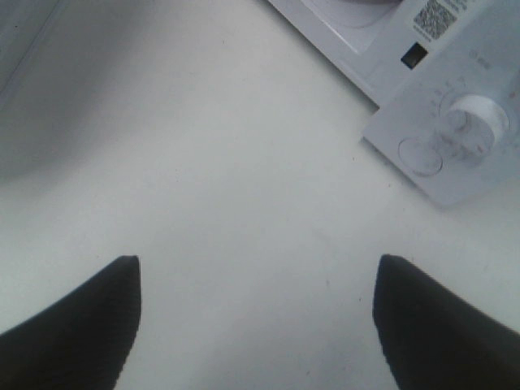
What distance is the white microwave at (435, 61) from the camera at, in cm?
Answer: Approx. 25.3 cm.
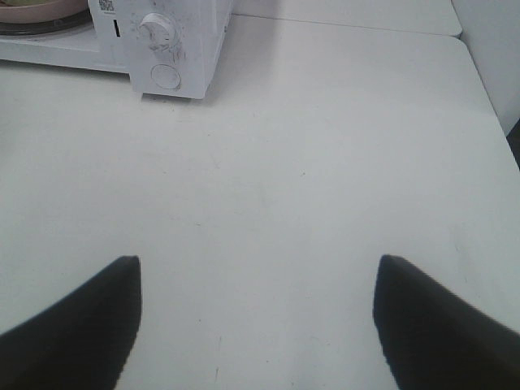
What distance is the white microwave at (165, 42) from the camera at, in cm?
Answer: Approx. 43.9 cm.
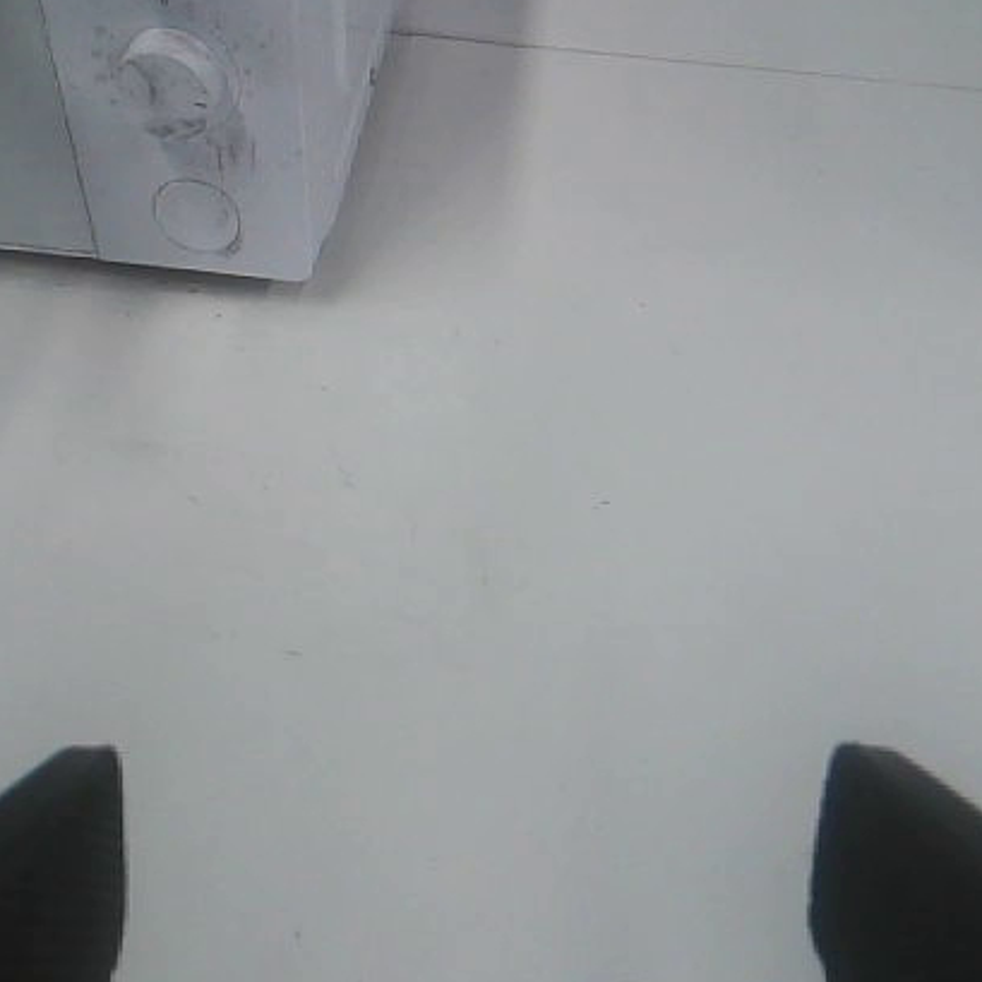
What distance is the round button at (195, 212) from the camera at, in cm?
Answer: Approx. 49.4 cm.
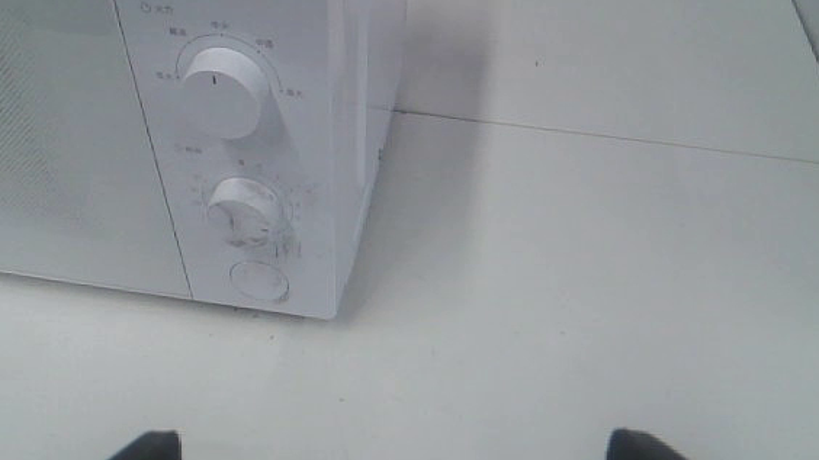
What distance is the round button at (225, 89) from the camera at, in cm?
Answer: Approx. 31.1 cm.
